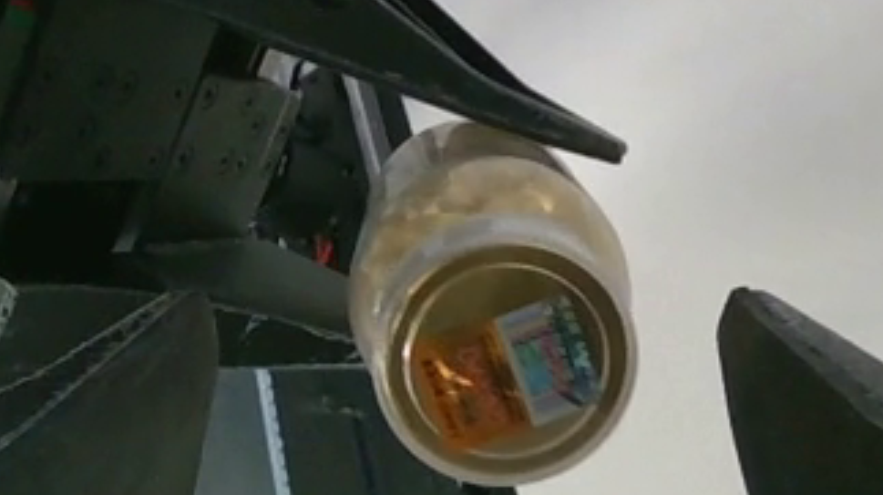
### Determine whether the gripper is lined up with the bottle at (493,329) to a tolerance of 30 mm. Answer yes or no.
yes

